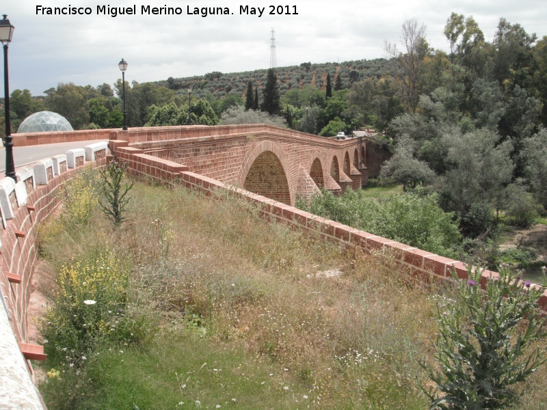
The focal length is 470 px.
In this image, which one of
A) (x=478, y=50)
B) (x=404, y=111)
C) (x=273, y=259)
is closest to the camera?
(x=273, y=259)

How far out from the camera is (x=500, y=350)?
276cm

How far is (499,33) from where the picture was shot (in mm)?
32938

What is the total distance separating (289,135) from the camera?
20.7 m

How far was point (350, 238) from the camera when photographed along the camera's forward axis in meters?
5.83

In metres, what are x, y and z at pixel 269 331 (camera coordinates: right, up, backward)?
(-0.04, -1.00, -3.68)

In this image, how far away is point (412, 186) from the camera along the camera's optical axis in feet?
104

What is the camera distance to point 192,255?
15.5 feet

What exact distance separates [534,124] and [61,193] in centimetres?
3127

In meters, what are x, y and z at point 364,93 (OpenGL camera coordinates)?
(9.08, 11.20, -46.59)

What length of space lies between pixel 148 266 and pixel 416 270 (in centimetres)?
283

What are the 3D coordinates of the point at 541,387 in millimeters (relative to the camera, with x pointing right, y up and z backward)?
(1591, -1080, -2758)

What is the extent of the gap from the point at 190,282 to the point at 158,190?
392 centimetres

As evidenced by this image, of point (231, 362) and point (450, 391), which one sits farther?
point (231, 362)

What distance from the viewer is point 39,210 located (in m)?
5.09

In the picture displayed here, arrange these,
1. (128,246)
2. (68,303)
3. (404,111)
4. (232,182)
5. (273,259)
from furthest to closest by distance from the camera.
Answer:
1. (404,111)
2. (232,182)
3. (273,259)
4. (128,246)
5. (68,303)

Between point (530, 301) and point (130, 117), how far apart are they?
5728cm

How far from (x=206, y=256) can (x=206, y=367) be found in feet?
5.59

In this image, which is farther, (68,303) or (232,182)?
(232,182)

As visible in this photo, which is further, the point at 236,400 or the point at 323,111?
the point at 323,111

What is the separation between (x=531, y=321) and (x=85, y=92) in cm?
6133

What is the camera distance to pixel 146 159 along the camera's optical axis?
8695 mm

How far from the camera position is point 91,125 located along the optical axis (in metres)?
44.1
